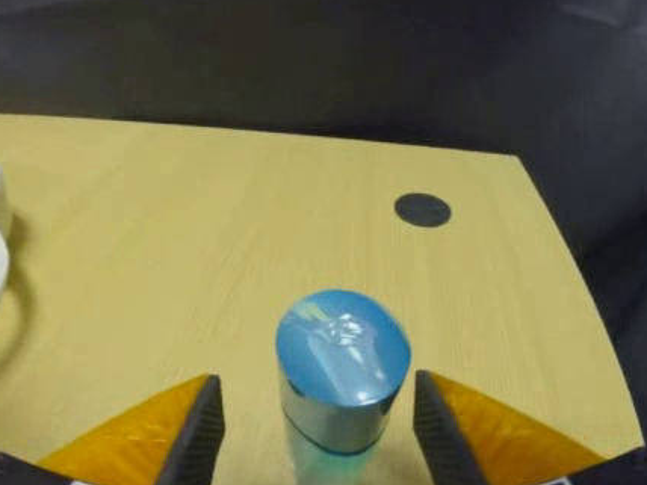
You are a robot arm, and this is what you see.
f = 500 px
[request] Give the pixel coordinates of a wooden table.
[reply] (x=197, y=222)
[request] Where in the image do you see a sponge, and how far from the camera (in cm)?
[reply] Not visible
